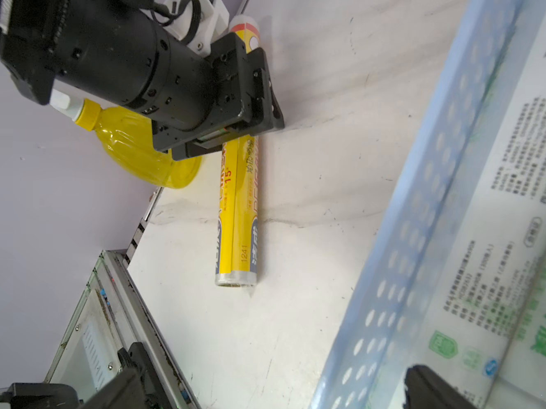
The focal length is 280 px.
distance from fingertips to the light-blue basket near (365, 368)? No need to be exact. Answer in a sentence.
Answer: Distance from the claw tips to the light-blue basket is estimated at 3 inches.
